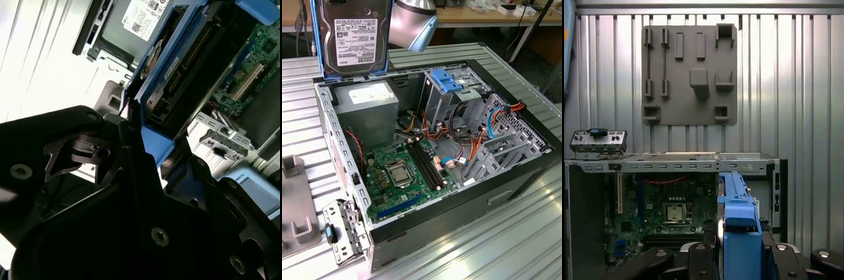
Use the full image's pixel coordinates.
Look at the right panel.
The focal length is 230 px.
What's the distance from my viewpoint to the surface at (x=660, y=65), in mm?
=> I'd estimate 510 mm.
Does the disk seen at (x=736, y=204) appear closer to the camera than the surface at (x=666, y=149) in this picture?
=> Yes
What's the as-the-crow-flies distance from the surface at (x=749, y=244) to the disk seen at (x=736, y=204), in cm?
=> They're about 2.5 cm apart.
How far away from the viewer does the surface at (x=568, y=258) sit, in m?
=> Close to 0.361 m.
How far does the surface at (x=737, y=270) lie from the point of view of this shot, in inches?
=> Approximately 4.7 in.
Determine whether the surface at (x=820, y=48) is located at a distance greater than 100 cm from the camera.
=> No
